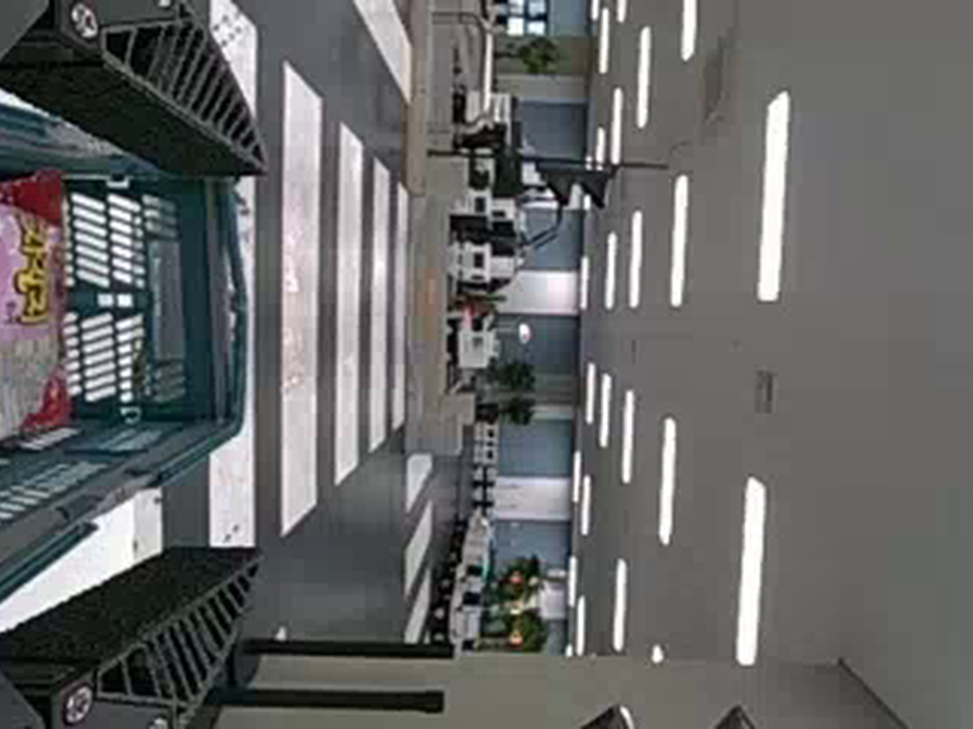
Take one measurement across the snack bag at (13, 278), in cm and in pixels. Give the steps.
Physical span ≈ 16.4 cm
Edge pixels: (13, 183), (13, 435)
Apparent span = 435 - 183 = 252 px
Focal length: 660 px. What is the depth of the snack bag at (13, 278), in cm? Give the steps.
Distance = focal length × physical span / apparent span = 660 × 16.4 / 252 = 43.0 cm
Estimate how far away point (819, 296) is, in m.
3.472
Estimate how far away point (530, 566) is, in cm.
1106.9
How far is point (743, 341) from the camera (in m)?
4.598
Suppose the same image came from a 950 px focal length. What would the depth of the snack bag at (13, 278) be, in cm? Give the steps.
Distance = focal length × physical span / apparent span = 950 × 16.4 / 252 = 61.8 cm
